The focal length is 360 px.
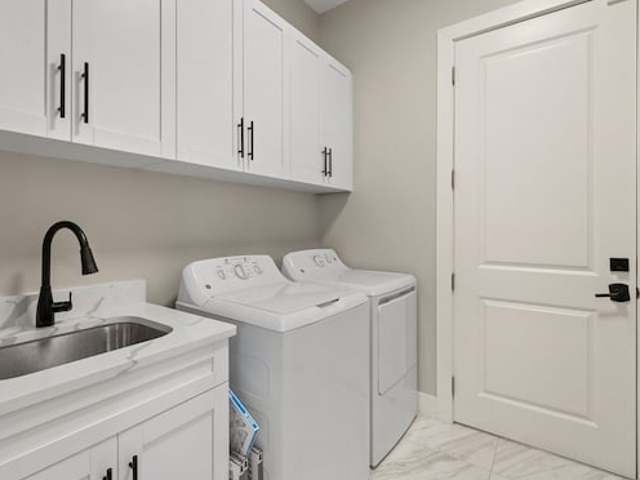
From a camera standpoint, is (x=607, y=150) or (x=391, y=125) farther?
(x=391, y=125)

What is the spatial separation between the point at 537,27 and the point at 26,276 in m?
2.74

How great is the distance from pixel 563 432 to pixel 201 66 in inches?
101

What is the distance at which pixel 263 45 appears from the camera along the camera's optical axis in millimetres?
1791

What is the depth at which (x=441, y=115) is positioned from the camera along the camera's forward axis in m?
2.34

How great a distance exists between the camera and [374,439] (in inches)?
72.5

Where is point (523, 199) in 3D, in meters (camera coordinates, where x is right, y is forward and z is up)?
(1.12, 2.14, 0.23)

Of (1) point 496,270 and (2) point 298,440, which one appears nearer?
(2) point 298,440

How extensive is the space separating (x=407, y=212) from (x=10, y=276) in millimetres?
2151

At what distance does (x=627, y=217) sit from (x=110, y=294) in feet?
8.02

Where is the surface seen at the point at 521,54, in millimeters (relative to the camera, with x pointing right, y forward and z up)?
(1111, 2131, 1035)

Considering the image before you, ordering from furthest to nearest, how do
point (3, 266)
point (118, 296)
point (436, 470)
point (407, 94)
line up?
point (407, 94) → point (436, 470) → point (118, 296) → point (3, 266)

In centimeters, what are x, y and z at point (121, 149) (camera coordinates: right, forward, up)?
(-69, 117, 31)

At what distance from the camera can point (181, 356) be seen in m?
1.05

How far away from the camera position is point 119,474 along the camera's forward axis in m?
0.88

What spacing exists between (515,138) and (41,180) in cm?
236

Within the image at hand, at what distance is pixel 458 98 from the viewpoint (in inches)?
90.6

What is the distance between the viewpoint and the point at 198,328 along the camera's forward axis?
1.19m

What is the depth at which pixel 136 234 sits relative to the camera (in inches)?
61.8

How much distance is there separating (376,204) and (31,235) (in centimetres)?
201

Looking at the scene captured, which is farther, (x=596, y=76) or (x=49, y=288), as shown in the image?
(x=596, y=76)

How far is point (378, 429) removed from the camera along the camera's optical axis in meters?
1.87

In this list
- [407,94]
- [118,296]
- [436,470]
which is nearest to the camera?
[118,296]
